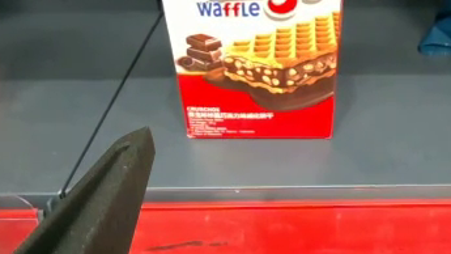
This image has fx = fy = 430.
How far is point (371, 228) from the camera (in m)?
0.26
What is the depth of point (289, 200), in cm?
26.0
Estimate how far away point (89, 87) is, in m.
0.36
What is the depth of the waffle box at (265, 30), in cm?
26.3
